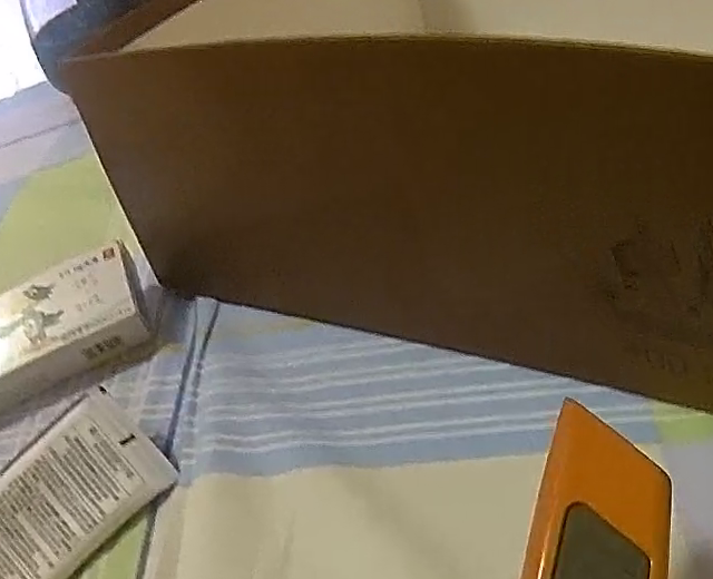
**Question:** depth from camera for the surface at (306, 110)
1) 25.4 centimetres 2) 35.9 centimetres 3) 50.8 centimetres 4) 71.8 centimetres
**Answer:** 1

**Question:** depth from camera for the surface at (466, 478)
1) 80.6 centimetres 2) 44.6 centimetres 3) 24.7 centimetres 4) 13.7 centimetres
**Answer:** 3

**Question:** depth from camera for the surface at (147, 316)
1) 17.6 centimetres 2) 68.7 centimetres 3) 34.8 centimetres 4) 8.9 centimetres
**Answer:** 3

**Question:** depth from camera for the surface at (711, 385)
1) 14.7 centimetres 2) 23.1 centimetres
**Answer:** 2

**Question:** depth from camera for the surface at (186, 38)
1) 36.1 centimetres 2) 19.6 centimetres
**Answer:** 1

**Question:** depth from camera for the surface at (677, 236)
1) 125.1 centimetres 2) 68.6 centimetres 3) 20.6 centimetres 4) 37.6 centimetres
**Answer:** 3

